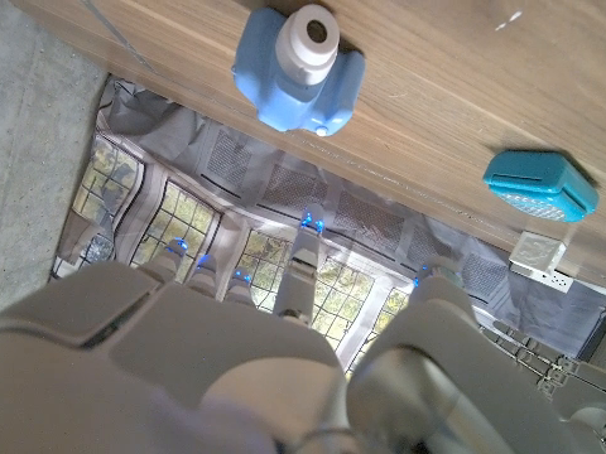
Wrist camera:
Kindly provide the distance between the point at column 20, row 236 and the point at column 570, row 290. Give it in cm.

approx 156.3cm

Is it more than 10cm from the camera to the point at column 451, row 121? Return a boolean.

True

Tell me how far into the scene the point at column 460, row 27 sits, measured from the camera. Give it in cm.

It's roughly 14.5cm from the lens.

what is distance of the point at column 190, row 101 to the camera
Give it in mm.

Close to 634mm.

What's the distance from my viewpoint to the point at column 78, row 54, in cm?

Around 59.6cm.

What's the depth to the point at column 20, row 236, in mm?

586mm or so.

